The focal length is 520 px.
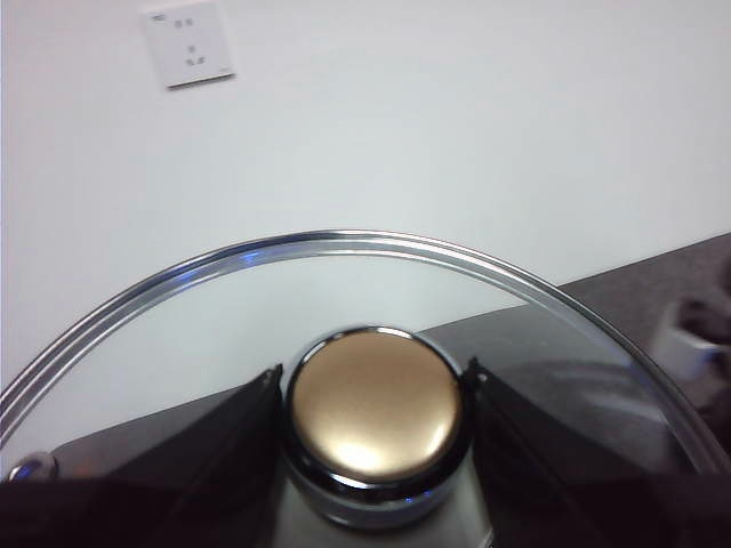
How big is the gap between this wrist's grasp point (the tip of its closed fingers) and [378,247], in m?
0.116

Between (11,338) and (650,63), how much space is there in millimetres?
1037

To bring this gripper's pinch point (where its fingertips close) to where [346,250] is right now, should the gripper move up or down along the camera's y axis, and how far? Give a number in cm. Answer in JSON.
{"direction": "up", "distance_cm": 3.8}

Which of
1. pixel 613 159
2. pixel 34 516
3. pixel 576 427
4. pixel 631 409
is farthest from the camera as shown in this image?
pixel 613 159

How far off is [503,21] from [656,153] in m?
0.379

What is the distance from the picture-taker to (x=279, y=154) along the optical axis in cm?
72.3

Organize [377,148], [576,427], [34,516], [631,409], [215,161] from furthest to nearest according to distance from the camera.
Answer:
[377,148], [215,161], [576,427], [631,409], [34,516]

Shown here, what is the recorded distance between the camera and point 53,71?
61.2 centimetres

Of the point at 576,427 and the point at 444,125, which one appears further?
the point at 444,125

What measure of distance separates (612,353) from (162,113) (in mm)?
626

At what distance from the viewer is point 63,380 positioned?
0.198m

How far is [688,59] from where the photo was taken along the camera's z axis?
849mm

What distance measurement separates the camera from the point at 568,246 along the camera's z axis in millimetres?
935

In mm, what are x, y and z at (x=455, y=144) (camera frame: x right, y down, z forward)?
(124, -200, 795)

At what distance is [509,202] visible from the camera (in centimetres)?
86.4

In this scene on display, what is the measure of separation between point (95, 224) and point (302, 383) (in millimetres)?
678

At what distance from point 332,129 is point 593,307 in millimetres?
531

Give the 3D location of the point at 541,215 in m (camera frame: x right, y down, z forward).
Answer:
(0.289, -0.102, 0.893)

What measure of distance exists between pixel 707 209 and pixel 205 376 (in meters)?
0.948

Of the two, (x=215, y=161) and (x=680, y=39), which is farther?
(x=680, y=39)

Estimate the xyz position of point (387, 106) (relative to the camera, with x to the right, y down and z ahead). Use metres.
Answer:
(0.020, -0.241, 0.743)

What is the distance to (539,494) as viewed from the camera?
0.084 metres

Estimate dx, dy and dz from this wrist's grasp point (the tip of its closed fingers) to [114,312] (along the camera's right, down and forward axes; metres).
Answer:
(-0.103, -0.012, 0.075)

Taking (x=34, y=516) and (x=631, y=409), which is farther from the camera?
(x=631, y=409)

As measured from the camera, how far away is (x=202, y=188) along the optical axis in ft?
2.334

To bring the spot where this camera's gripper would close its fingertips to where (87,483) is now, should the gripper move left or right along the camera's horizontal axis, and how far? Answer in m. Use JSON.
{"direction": "left", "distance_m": 0.031}

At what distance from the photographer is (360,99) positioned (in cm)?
72.8
